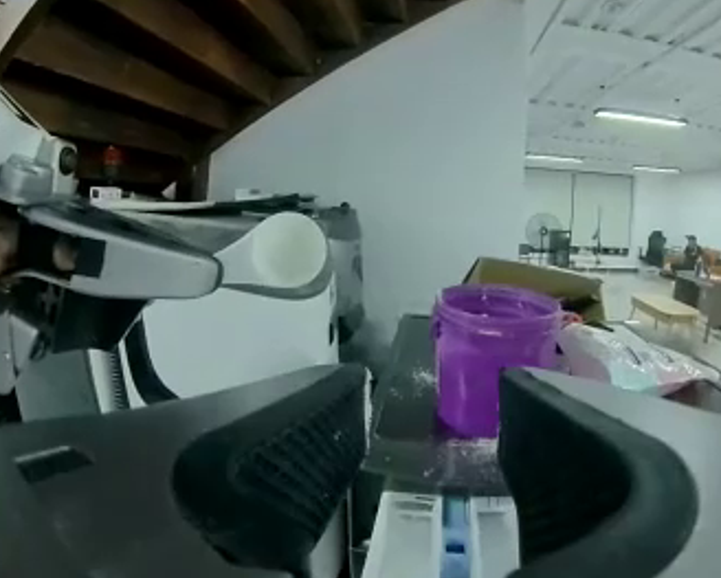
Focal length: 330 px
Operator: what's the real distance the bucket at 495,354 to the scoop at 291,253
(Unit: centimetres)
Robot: 26.2cm.
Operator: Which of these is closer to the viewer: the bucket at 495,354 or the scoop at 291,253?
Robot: The scoop.
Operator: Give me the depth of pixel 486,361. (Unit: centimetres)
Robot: 36.8cm.
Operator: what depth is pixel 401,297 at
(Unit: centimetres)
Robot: 185.0cm.
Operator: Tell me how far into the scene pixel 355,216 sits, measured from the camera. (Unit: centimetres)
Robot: 142.1cm.
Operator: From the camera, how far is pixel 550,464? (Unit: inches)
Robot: 2.9in.
